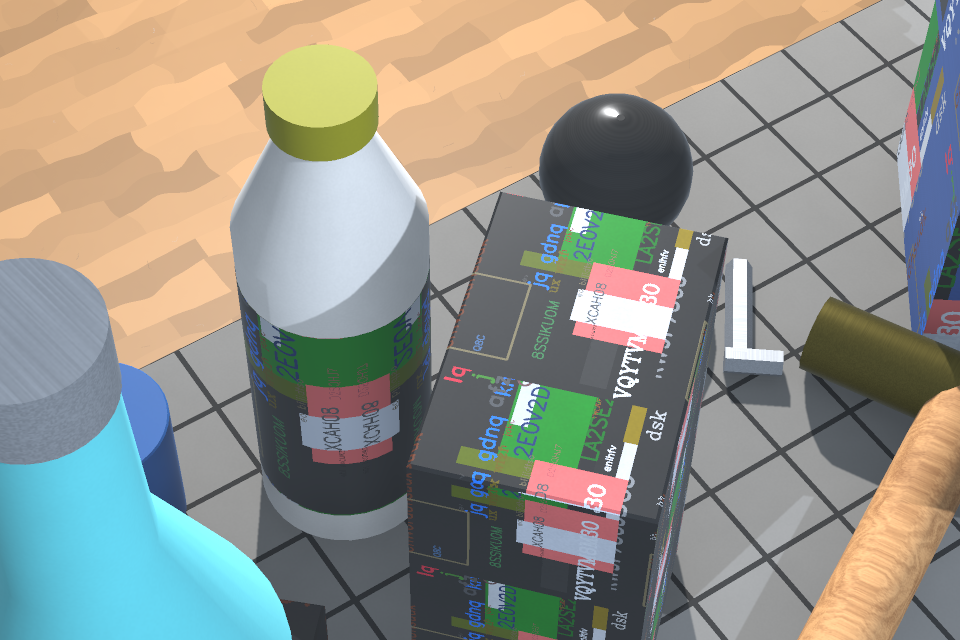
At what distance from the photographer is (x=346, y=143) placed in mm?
536

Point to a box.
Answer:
(562, 429)

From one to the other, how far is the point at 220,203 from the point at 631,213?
889 mm

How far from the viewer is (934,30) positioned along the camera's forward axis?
703mm

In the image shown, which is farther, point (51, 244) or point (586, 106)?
point (51, 244)

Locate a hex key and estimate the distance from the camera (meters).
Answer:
(742, 326), 0.706 meters

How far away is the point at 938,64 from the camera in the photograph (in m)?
0.692

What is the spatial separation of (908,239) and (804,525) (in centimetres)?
12.4

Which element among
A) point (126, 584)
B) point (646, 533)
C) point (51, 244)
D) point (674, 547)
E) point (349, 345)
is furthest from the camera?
point (51, 244)

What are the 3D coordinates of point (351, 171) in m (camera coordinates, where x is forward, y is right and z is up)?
(0.547, -0.034, 0.039)

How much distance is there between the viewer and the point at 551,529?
49.7cm

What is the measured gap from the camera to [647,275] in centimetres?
52.8

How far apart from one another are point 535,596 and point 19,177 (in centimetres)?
112.1

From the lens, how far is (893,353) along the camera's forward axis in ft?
2.225

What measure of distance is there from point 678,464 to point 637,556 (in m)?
0.038

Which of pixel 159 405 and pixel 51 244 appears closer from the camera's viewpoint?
pixel 159 405

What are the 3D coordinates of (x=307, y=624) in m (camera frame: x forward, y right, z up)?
(0.612, -0.051, -0.090)

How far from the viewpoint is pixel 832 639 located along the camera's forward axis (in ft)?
2.012

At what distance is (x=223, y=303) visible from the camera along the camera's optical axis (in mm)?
1497
